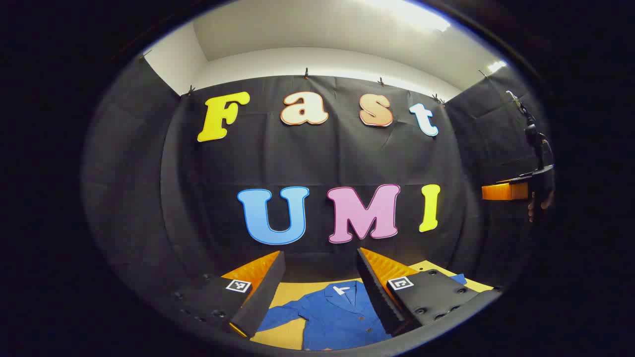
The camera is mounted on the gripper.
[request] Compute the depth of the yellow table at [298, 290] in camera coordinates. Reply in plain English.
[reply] Looks like 593 mm.
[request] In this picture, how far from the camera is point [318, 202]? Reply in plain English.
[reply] The depth is 689 mm.
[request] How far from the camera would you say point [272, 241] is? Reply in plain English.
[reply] It's roughly 671 mm from the lens.
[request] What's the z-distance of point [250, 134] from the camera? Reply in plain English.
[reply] Looks like 673 mm.
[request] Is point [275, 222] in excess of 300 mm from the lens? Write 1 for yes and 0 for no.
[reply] 1
